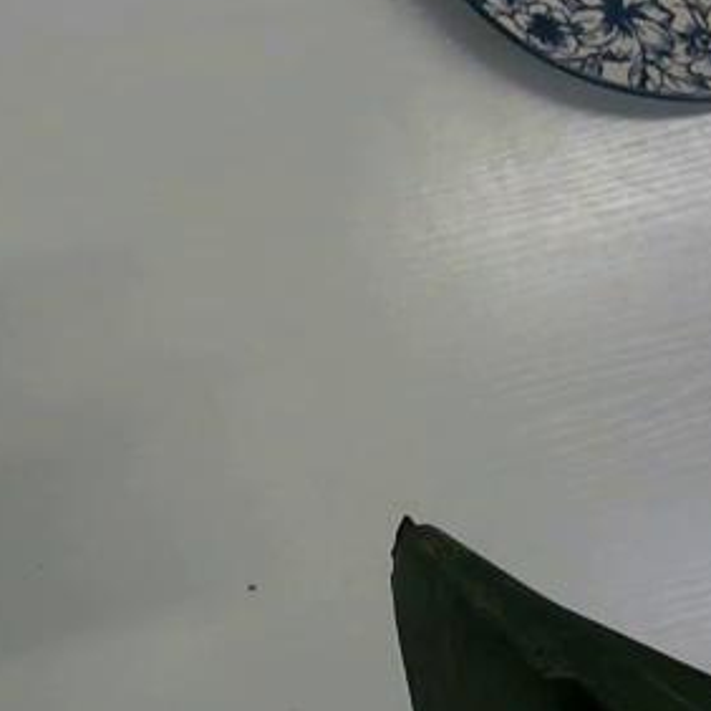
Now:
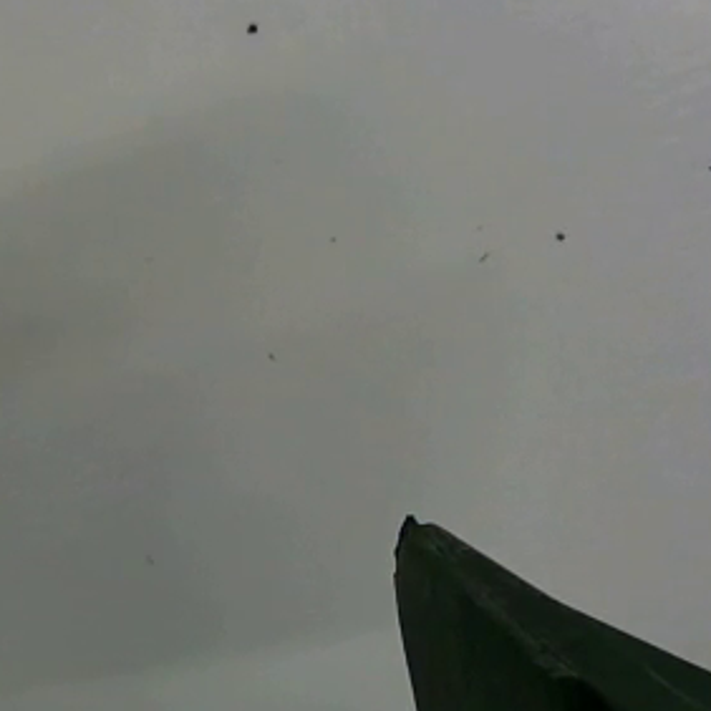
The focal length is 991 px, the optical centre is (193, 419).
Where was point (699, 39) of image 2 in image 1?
hidden
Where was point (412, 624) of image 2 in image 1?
on the gripper
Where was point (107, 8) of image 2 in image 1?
[165, 568]
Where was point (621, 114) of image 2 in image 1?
hidden
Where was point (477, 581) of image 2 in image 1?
on the gripper
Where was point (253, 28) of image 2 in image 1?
[255, 591]
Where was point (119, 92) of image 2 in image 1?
[167, 615]
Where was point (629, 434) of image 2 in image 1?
out of view
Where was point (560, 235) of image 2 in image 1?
out of view
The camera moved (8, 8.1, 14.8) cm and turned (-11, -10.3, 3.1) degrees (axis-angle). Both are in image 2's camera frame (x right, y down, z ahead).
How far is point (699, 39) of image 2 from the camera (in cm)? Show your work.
In image 1: hidden, so can't triangulate
Depth ≈ 20.7 cm
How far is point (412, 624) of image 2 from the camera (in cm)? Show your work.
In image 1: it moves with the camera, so can't triangulate
Depth ≈ 14.2 cm
